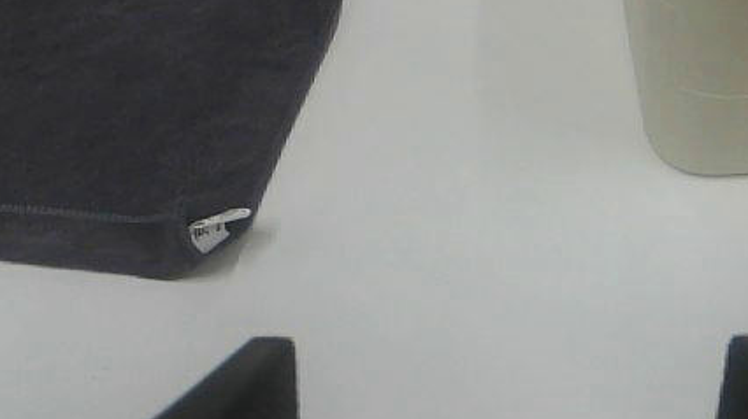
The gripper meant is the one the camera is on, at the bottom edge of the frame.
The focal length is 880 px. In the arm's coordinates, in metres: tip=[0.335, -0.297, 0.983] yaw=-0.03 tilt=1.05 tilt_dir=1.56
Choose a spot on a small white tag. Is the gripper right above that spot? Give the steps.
Small white tag: at (216, 228)
Going straight down, the gripper lands: below the image
Gap right in the image ≈ -0.143 m
Gap up in the image ≈ 0.202 m
Image right, in the arm's axes = (cos(yaw), sin(yaw)) = (cos(-0.03), sin(-0.03)) = (1.000, -0.030)
Image up, in the arm's axes = (-sin(yaw), cos(yaw)) = (0.030, 1.000)
Move = gap right * image right + gap up * image up = -0.143 * (1.000, -0.030) + 0.202 * (0.030, 1.000) = (-0.137, 0.206) m
Target = tip + move = (0.335, -0.297) + (-0.137, 0.206) = (0.198, -0.091) m
Distance to move = sqrt((-0.137)^2 + 0.206^2) = 0.247 m
Lined up (within 0.02 m)? 0.247 >= 0.02, so no
